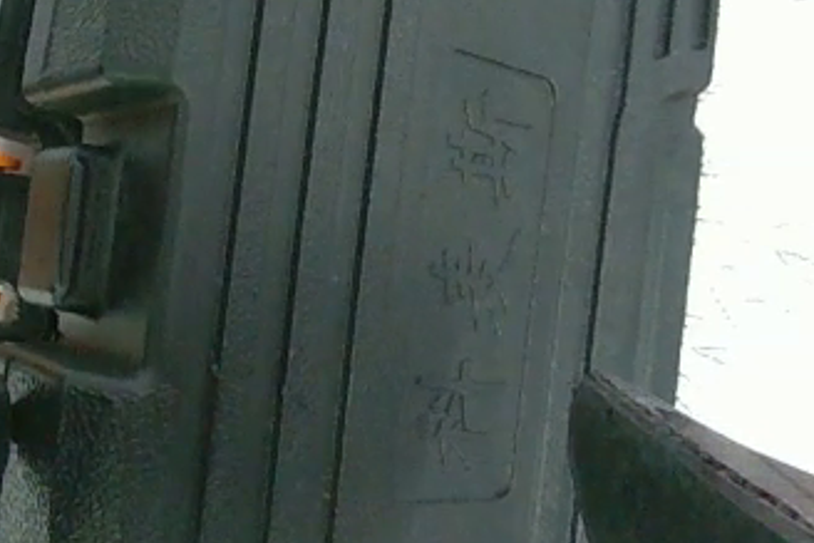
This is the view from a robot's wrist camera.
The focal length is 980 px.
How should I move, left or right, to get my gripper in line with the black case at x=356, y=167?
Right
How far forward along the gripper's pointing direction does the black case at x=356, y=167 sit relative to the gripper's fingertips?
About 29 mm
